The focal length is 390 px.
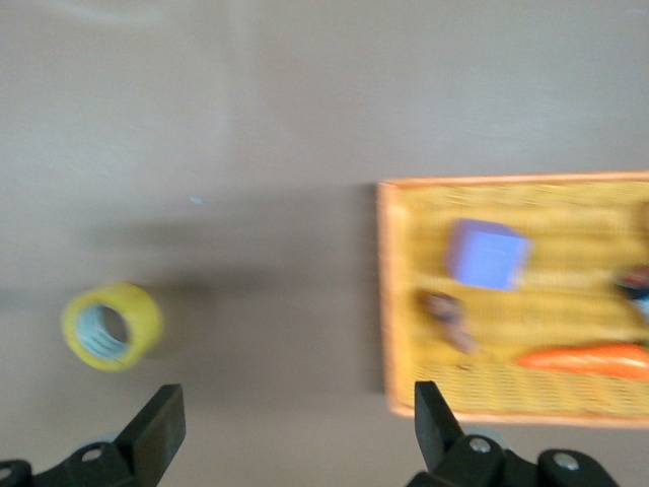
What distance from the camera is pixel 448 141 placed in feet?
1.517

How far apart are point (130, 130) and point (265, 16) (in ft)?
0.735

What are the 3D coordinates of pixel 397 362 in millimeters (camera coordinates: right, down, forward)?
(80, 134, 447)

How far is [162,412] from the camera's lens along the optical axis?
129 millimetres

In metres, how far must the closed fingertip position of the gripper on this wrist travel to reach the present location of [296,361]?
0.391

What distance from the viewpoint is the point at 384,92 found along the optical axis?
0.461 metres

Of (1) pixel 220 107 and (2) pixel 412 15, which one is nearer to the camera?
(2) pixel 412 15

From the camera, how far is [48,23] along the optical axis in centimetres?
49.4

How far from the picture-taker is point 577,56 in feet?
1.413

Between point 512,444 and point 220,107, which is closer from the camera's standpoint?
point 220,107

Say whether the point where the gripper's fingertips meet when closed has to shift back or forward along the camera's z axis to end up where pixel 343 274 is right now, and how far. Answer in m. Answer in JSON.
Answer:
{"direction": "forward", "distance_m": 0.344}

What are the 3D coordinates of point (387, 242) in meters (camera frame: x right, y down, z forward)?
(0.064, -0.002, 0.416)

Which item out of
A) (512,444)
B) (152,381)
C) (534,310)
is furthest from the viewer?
(152,381)

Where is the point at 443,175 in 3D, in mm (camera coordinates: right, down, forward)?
(140, -84, 470)

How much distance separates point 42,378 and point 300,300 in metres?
0.432

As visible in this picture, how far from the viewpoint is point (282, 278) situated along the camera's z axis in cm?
52.0

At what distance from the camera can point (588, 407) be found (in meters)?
0.449

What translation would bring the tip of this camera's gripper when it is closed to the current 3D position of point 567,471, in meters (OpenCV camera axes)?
(0.067, -0.007, -0.072)

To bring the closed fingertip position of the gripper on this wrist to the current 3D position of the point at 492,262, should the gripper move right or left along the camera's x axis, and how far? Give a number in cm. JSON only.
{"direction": "right", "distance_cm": 18.9}

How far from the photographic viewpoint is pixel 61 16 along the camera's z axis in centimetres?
49.0

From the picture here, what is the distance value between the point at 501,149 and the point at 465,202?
7.8 cm

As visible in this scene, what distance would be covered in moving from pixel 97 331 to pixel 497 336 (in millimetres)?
541

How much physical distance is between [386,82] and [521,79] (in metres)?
0.152

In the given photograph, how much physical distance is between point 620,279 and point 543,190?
0.164 metres

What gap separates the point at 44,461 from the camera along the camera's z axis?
0.627m

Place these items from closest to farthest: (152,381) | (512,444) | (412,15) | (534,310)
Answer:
(412,15)
(534,310)
(512,444)
(152,381)
